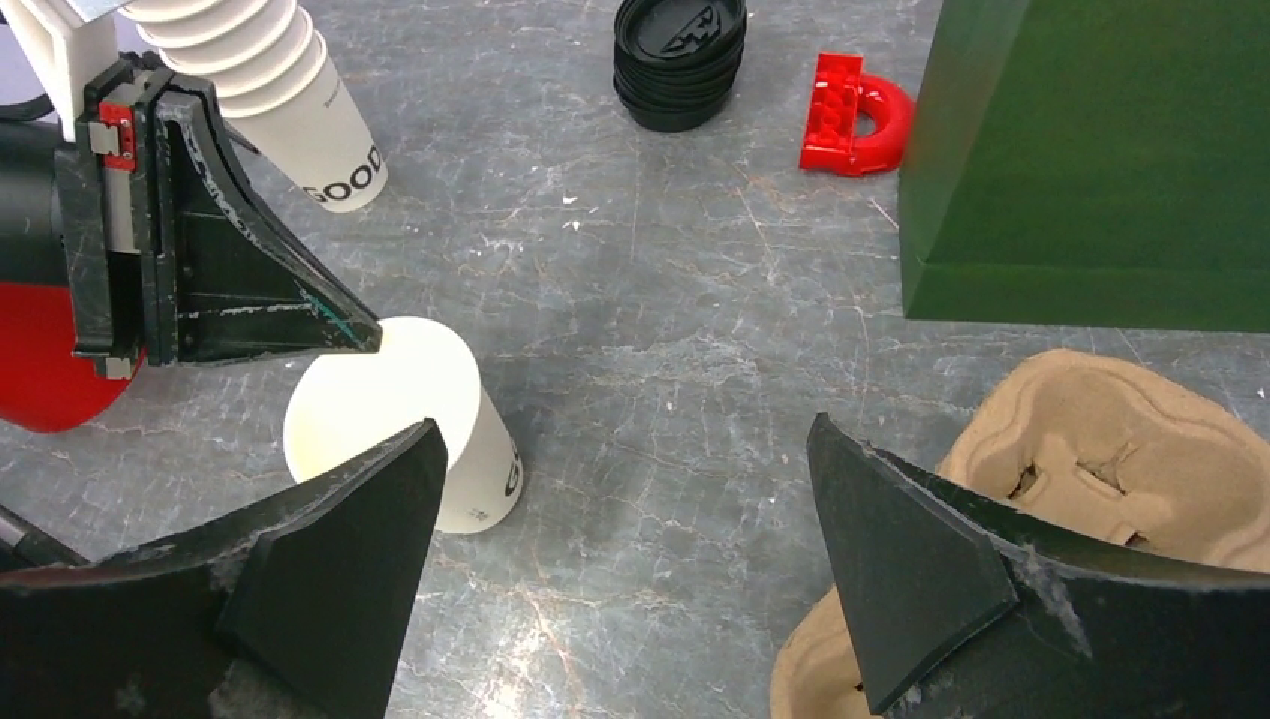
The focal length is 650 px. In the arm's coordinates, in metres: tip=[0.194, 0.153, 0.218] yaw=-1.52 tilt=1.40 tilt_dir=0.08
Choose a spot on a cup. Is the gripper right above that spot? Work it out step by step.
Cup: at (363, 396)
Going straight down, the gripper lands at: (701, 591)
Gap right in the picture ≈ -0.139 m
Gap up in the picture ≈ 0.070 m
Picture right, in the arm's axes = (cos(yaw), sin(yaw)) = (cos(-1.52), sin(-1.52)) = (0.051, -0.999)
Picture up, in the arm's axes = (-sin(yaw), cos(yaw)) = (0.999, 0.051)
Move = gap right × picture right + gap up × picture up = -0.139 × (0.051, -0.999) + 0.070 × (0.999, 0.051) = (0.063, 0.142) m
Goal = tip + move = (0.194, 0.153) + (0.063, 0.142) = (0.257, 0.295) m
Distance to move = √(0.063² + 0.142²) = 0.155 m
Lined up (within 0.02 m)? 0.155 ≥ 0.02, so no
